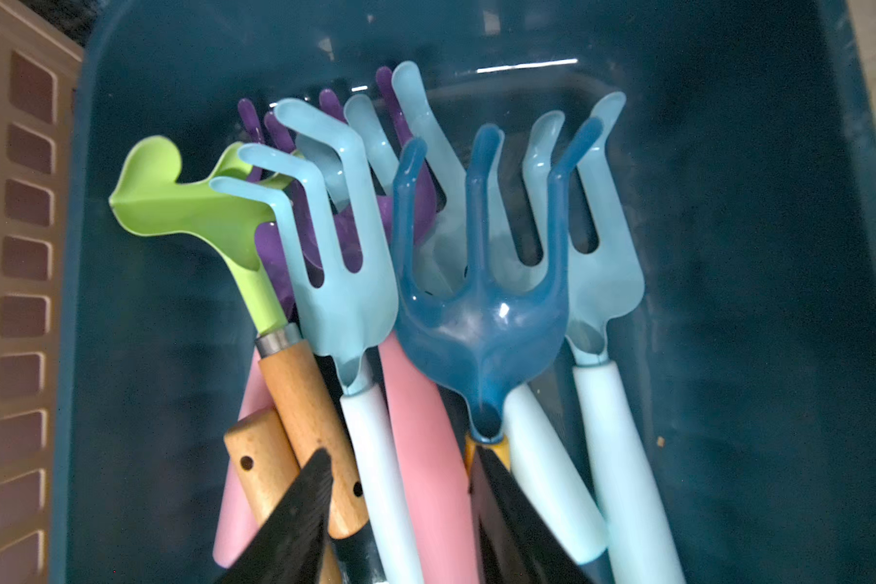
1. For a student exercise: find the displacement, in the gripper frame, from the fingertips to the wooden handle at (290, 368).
left by 48 mm, up by 0 mm, forward by 46 mm
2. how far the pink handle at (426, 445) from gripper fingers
roughly 24 mm
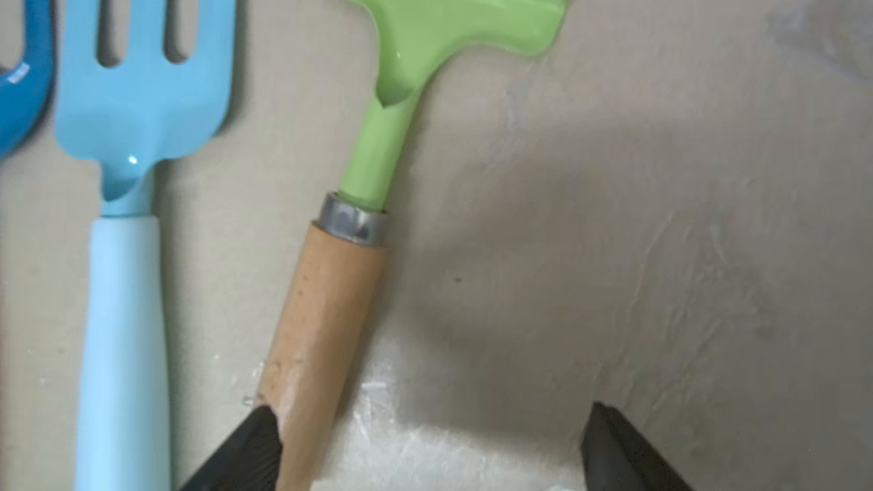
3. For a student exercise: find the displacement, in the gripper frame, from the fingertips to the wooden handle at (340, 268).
left by 27 mm, up by 17 mm, forward by 37 mm
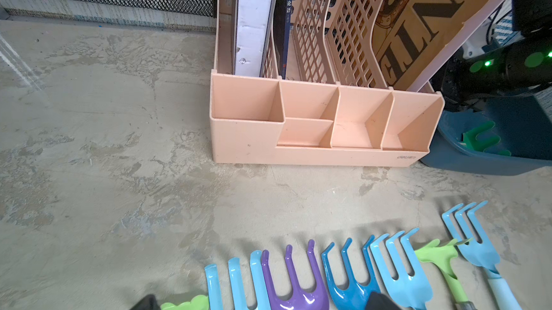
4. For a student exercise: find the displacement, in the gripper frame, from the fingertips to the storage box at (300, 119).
right by 44 mm, up by 33 mm, forward by 222 mm
